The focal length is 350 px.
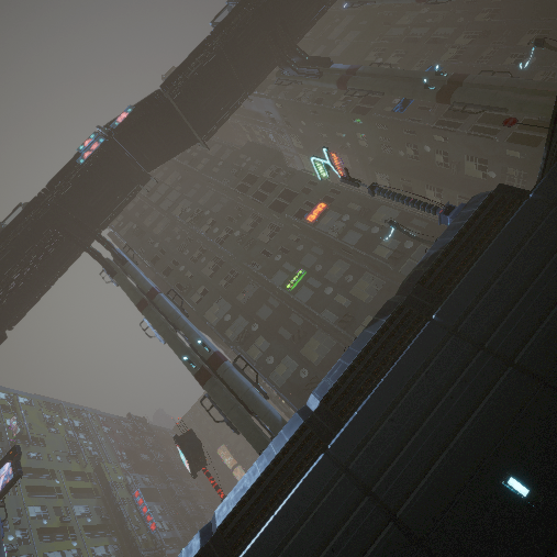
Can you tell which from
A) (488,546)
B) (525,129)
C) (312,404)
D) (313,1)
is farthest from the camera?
(313,1)

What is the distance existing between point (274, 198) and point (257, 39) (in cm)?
1324

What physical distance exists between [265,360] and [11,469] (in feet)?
64.0

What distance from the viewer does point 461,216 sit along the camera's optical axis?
1525cm

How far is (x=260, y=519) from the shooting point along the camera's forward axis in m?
11.9

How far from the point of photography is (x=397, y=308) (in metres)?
14.0

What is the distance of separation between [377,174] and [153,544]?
54.6 metres

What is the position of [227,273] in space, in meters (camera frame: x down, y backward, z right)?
(-0.45, -34.73, -5.03)

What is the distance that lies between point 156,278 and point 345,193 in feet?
82.2

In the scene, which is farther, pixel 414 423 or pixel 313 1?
pixel 313 1

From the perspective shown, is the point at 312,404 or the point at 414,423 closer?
the point at 414,423

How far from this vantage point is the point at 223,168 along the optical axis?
41.3m

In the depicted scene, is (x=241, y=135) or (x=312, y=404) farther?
(x=241, y=135)

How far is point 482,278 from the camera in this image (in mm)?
12698

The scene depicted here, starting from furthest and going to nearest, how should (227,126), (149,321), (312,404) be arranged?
1. (227,126)
2. (149,321)
3. (312,404)

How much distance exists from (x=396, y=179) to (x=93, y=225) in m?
29.5

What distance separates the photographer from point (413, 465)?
10559mm

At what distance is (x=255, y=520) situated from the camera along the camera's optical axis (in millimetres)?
12203

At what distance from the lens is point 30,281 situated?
100.0 ft

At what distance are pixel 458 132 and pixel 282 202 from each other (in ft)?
50.9

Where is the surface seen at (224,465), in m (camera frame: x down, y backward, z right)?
(40.14, -72.44, -11.61)

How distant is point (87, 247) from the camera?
3137 centimetres

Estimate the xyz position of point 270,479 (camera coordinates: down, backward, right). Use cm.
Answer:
(744, -1247, -30)
